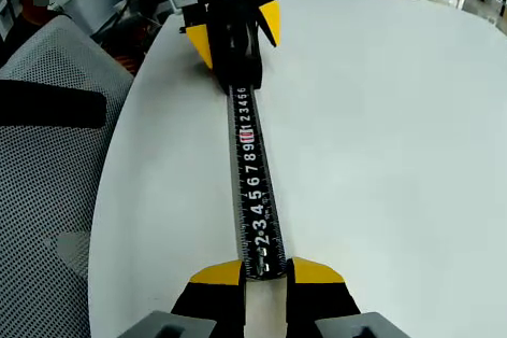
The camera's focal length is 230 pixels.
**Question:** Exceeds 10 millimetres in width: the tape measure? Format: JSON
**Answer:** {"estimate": true}

